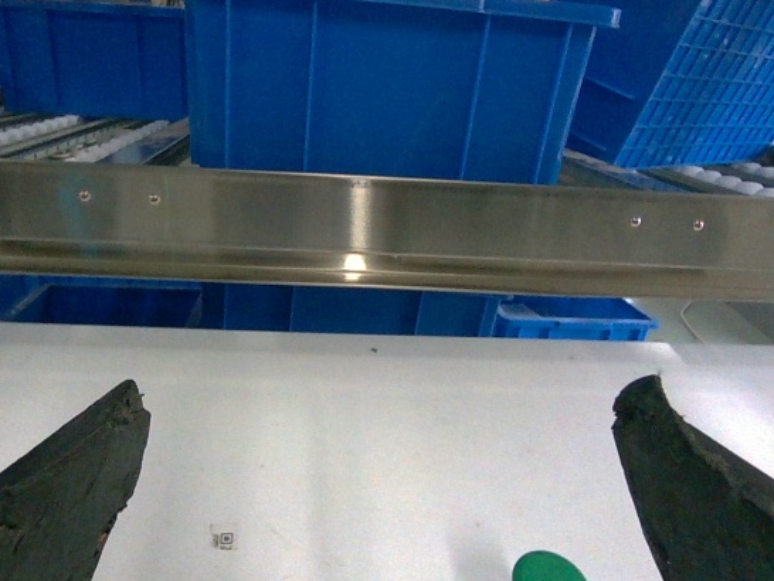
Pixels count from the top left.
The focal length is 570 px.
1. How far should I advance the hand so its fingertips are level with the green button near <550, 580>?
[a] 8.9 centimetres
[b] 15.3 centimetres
a
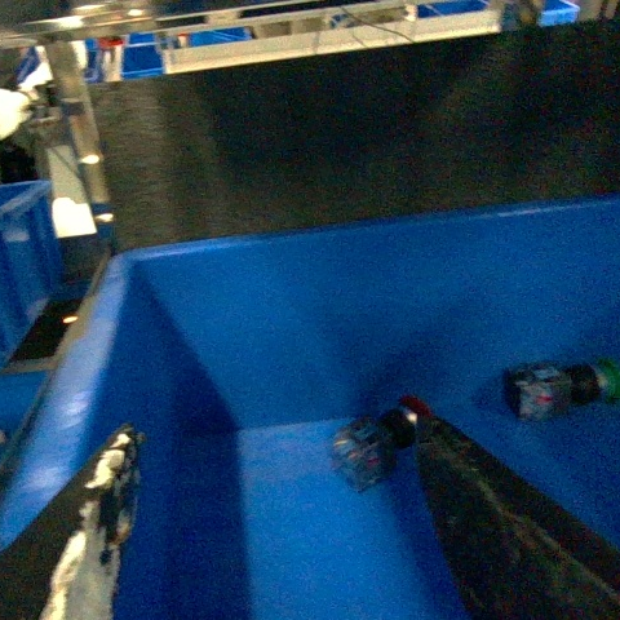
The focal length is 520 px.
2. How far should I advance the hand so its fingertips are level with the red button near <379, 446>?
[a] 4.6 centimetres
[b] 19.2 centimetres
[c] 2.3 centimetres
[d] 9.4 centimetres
b
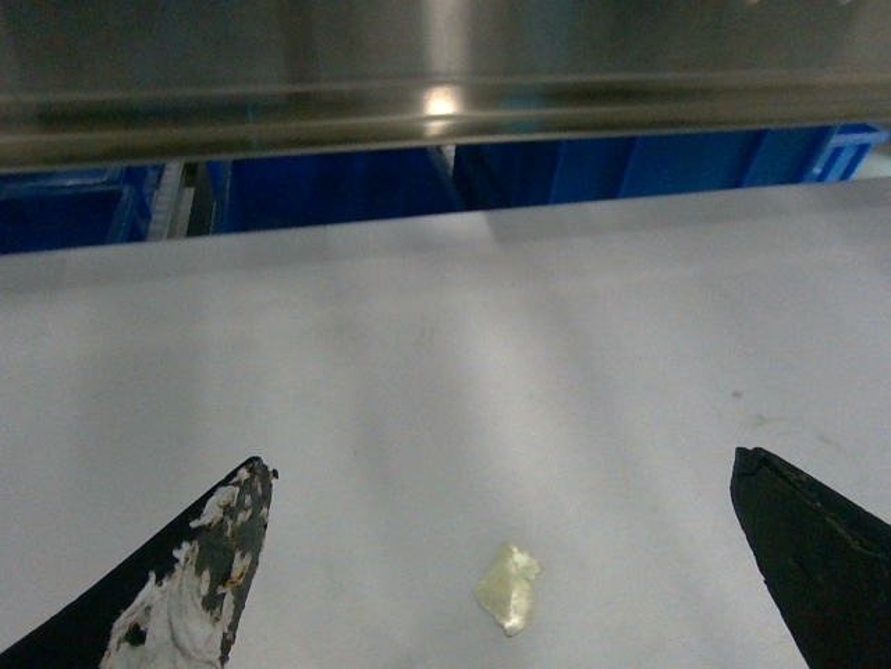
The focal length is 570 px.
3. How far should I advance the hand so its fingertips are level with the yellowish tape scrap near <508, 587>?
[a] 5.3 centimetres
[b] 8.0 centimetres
b
